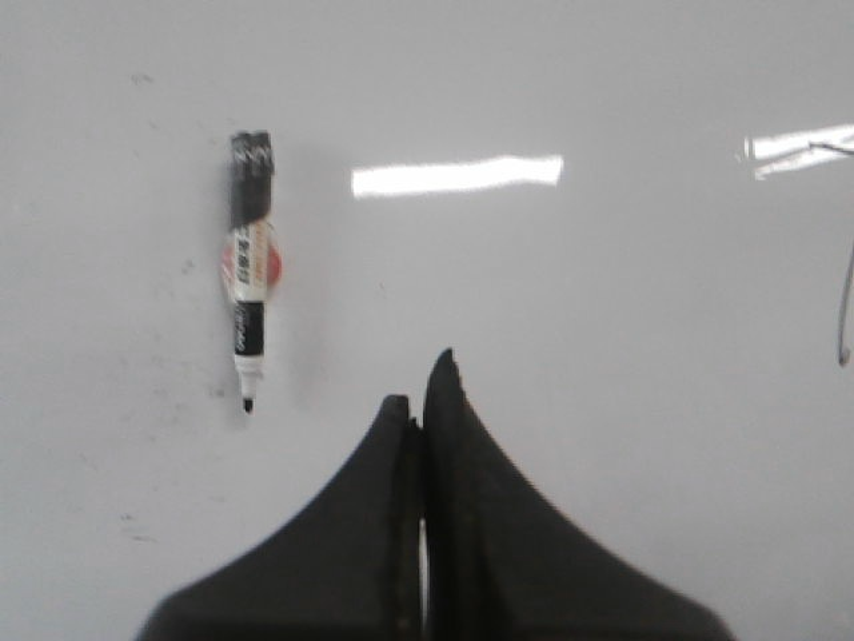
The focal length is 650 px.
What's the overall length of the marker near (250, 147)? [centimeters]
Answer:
Around 14.0 cm
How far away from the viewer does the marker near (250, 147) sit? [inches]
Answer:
Around 12.3 in
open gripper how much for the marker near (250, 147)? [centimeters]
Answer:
Around 1.6 cm
